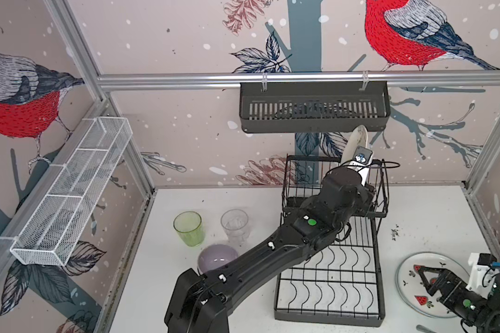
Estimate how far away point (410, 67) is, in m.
0.95
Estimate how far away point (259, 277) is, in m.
0.53
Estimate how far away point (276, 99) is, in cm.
96.4
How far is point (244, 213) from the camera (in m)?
1.04
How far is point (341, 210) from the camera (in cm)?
62.2
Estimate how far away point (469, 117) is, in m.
1.07
